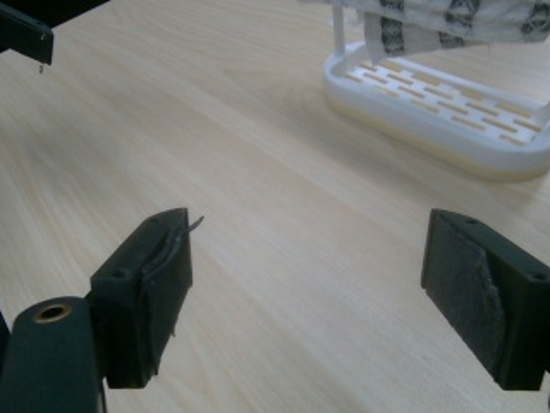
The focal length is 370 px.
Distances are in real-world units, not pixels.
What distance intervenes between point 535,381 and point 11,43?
31.0 cm

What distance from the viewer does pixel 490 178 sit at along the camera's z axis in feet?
0.725

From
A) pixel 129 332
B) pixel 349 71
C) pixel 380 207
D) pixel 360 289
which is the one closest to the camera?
pixel 129 332

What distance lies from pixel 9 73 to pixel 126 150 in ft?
0.799

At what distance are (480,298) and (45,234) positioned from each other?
26.6 centimetres

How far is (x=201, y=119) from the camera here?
0.306m

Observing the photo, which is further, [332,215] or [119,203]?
[119,203]

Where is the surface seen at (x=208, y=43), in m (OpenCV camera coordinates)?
(-0.068, -0.168, 0.385)

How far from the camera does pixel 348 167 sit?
0.248 metres

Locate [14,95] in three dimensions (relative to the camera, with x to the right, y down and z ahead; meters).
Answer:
(-0.270, -0.115, 0.383)

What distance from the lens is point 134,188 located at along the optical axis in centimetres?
26.6

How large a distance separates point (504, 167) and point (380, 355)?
0.128 metres

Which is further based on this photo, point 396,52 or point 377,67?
point 377,67

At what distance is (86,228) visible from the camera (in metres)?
0.251

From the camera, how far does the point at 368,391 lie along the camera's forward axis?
163 millimetres

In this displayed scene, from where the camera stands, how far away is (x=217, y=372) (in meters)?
0.178

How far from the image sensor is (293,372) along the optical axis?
0.568 ft

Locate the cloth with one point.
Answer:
[466,18]
